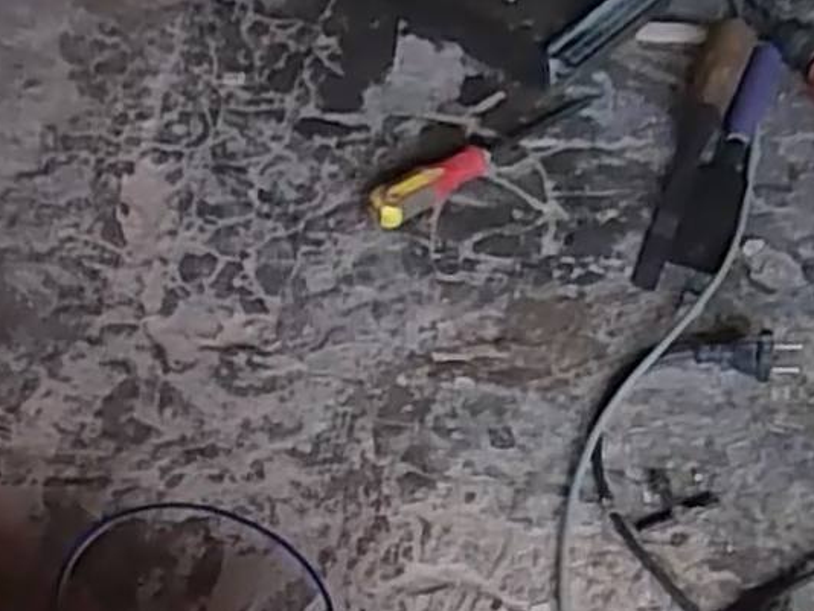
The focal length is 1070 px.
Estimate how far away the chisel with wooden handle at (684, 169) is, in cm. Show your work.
Edge pixels: (739, 18), (632, 283)
Real size parallel to the image plane ~ 22.4 cm
Apparent size = sqrt((739 - 632)**2 + (283 - 18)**2) = 286 px
Depth = focal length * real size / apparent size = 1070 * 22.4 / 286 = 83.8 cm
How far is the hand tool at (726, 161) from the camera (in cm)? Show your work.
Edge pixels: (772, 43), (691, 270)
Real size parallel to the image plane ~ 19.0 cm
Apparent size = sqrt((772 - 691)**2 + (270 - 43)**2) = 241 px
Depth = focal length * real size / apparent size = 1070 * 19.0 / 241 = 84.4 cm
